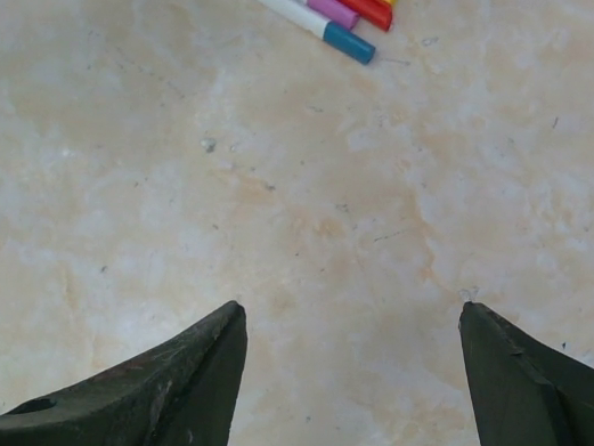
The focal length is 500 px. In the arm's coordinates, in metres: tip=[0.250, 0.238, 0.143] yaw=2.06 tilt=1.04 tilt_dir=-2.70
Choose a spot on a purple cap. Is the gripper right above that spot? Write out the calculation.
Purple cap: pixel (322, 2)
Where the gripper would land: (341, 320)
Error right in the image ≈ -0.015 m
Error up in the image ≈ 0.185 m
Image right, in the arm's axes = (cos(yaw), sin(yaw)) = (cos(2.06), sin(2.06)) = (-0.470, 0.883)
Image up, in the arm's axes = (-sin(yaw), cos(yaw)) = (-0.883, -0.470)
Move = error right * image right + error up * image up = -0.015 * (-0.470, 0.883) + 0.185 * (-0.883, -0.470) = (-0.156, -0.100) m
New position = tip + move = (0.250, 0.238) + (-0.156, -0.100) = (0.094, 0.138) m
Length of the move = sqrt((-0.156)^2 + (-0.100)^2) = 0.185 m
Lined up (within 0.02 m)? 0.185 >= 0.02, so no
